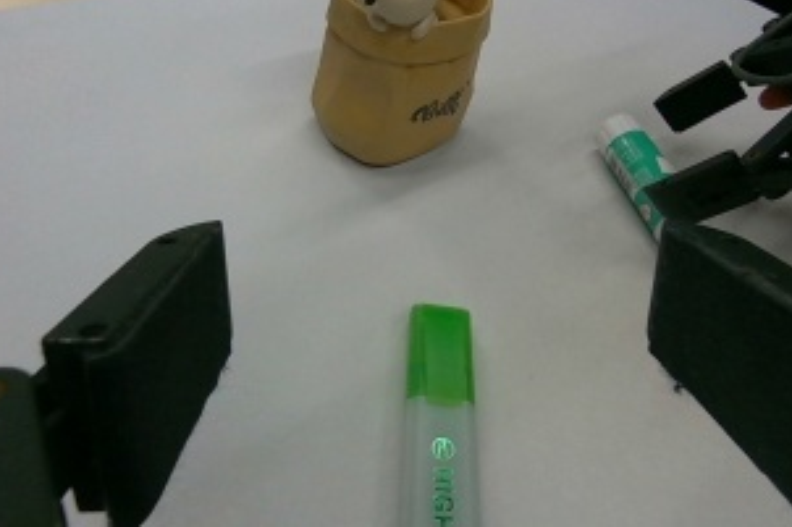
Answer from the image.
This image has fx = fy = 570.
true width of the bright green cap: 2.2 cm
